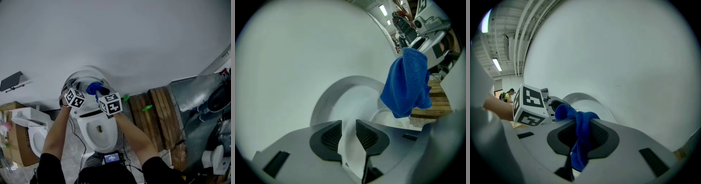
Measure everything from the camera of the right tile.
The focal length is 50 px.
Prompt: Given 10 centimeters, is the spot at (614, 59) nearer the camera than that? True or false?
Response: false

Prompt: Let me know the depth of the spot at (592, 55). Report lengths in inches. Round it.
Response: roughly 10 inches

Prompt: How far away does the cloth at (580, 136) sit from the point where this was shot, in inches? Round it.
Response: roughly 3 inches

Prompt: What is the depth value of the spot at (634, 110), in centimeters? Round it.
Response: roughly 20 centimeters

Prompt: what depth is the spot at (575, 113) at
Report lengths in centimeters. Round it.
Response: roughly 10 centimeters

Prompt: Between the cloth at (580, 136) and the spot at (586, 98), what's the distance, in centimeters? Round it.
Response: roughly 17 centimeters

